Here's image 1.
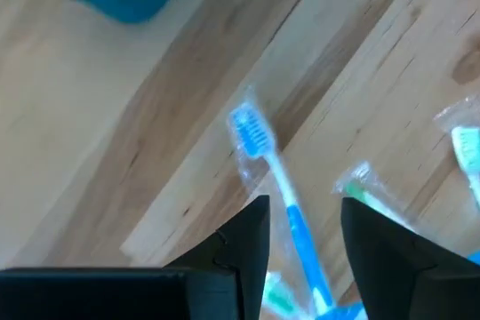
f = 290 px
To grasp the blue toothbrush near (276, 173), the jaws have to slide left.
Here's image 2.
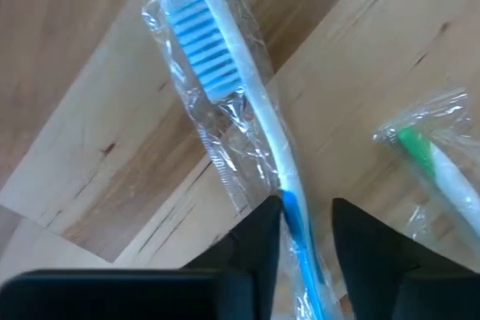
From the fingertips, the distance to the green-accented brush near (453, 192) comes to 2.2 in.
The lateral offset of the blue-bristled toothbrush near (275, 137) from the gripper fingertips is 0.4 in to the left.
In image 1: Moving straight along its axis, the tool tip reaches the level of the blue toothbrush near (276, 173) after 2.6 in.
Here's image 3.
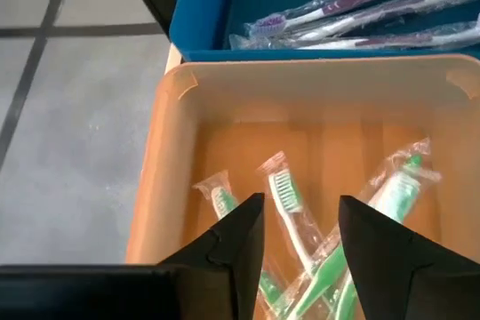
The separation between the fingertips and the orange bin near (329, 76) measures 3.8 in.
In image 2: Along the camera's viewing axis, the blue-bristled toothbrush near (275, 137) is 3.4 in out.
